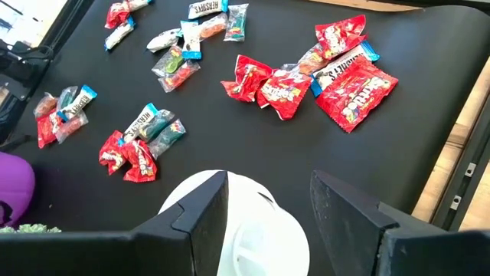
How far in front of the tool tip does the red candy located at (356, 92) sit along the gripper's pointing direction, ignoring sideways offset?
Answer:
213 millimeters
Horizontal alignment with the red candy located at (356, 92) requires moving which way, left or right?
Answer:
right
